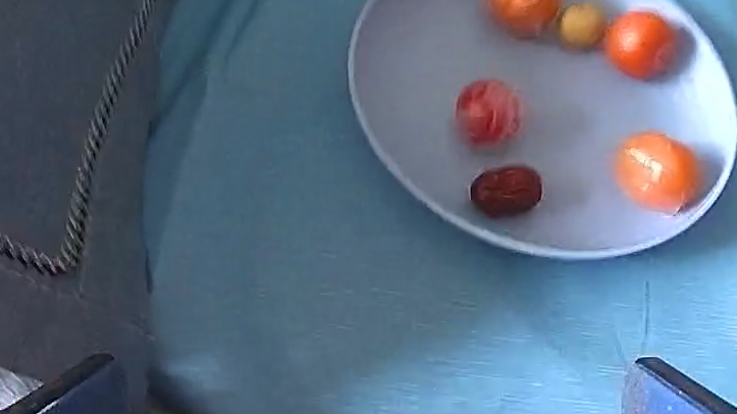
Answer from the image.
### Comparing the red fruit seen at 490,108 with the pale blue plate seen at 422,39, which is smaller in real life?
red fruit

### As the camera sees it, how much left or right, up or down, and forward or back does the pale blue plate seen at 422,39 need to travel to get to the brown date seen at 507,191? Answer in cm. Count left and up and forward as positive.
[-3.4, -7.6, -5.1]

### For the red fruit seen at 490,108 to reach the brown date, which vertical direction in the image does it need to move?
down

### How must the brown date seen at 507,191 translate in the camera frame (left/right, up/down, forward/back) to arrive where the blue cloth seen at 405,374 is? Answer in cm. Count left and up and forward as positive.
[4.5, -7.4, -2.5]

